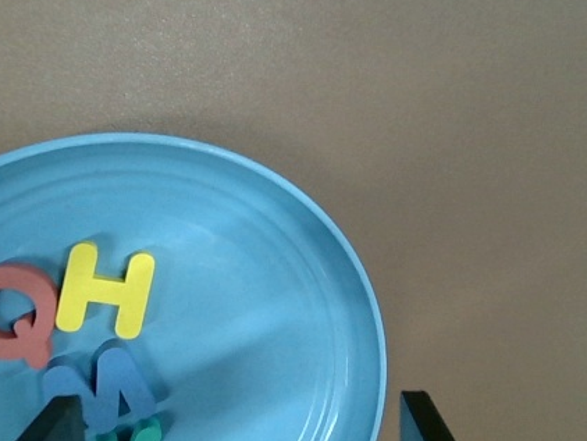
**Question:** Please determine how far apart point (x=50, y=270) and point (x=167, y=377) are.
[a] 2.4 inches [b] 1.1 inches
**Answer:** [a] 2.4 inches

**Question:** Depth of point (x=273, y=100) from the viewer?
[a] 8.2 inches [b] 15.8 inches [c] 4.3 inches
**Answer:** [a] 8.2 inches

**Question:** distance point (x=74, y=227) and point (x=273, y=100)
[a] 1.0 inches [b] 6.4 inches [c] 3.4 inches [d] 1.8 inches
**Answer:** [c] 3.4 inches

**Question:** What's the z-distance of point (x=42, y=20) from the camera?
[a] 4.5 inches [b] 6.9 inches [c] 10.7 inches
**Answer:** [b] 6.9 inches

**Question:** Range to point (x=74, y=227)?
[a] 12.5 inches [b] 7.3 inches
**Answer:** [b] 7.3 inches

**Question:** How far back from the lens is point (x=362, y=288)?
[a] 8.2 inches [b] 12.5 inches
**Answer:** [a] 8.2 inches

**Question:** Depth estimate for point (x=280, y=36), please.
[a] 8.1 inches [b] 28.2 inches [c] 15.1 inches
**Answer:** [a] 8.1 inches

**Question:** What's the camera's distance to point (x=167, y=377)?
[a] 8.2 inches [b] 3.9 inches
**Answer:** [a] 8.2 inches

